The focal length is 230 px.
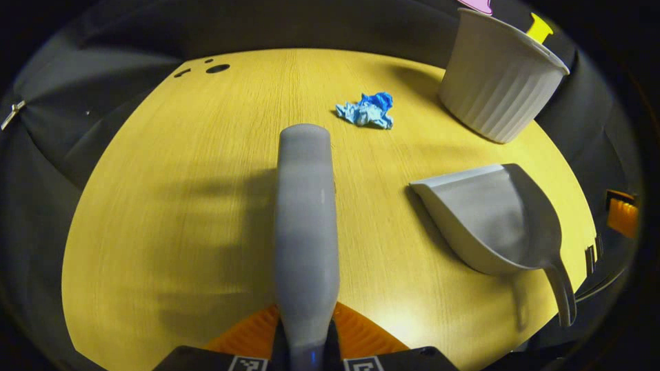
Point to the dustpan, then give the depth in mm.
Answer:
(495,216), 202 mm

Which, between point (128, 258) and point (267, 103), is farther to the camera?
point (267, 103)

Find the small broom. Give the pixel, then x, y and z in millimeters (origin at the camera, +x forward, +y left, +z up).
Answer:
(305, 227), at (111, 13, -24)

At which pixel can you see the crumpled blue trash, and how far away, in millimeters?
(366, 110), 253 millimeters

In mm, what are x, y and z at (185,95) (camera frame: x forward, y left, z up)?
(292, 240, 185)

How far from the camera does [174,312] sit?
113 millimetres

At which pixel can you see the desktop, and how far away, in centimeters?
(177, 227), 16.0 centimeters

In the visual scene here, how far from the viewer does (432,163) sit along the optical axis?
0.799 ft

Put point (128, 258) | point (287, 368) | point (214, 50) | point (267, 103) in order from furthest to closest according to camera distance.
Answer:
point (214, 50)
point (267, 103)
point (128, 258)
point (287, 368)

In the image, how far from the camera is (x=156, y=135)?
0.229 metres

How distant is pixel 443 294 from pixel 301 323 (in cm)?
13.1

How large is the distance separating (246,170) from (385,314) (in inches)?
7.57

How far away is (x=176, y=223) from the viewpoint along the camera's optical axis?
0.528ft

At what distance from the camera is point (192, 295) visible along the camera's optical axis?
0.413ft

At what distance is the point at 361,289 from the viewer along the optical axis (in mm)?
149

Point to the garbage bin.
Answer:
[498, 85]

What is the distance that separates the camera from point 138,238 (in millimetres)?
144

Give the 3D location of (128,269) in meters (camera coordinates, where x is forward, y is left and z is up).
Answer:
(0.124, 0.183, -0.083)

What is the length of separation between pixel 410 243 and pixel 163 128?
344mm

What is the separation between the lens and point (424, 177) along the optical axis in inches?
8.90

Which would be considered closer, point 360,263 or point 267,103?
point 360,263

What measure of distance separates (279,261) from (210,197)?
121mm
